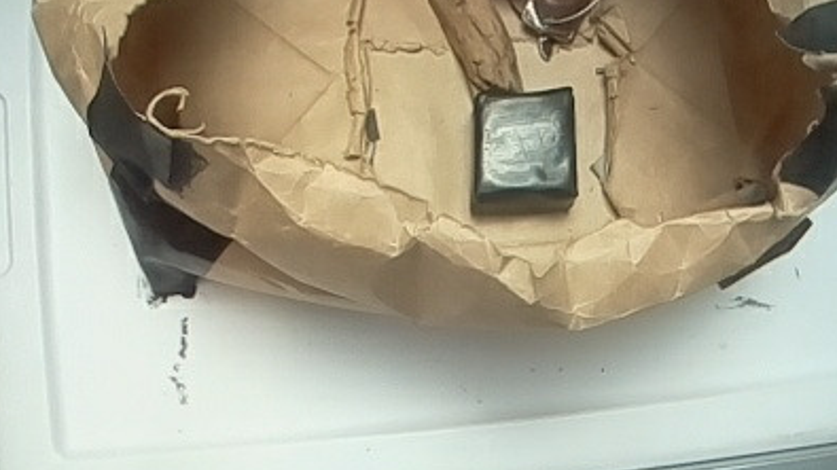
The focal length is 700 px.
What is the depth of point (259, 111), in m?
0.299
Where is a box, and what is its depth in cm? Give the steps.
Location: (524, 149)
Edge pixels: (521, 93), (526, 212)
Apparent size = √((526 - 521)² + (212 - 93)²) = 119 px
True size ≈ 4.7 cm
Depth = focal length × true size / apparent size = 700 × 4.7 / 119 = 27.6 cm
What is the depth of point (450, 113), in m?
0.297
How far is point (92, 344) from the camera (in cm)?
29.2
